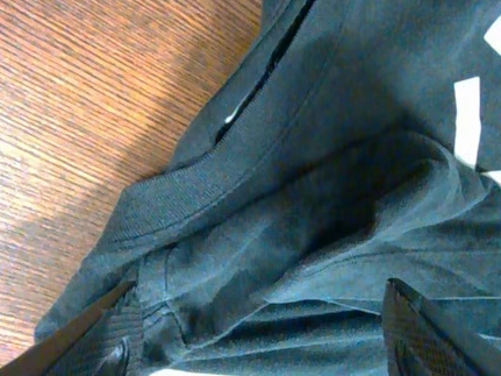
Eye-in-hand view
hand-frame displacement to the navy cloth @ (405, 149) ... Right by 2.4 inches, up by 0.3 inches, forward by 3.2 inches
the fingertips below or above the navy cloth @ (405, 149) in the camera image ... Below
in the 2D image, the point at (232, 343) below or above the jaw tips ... Below
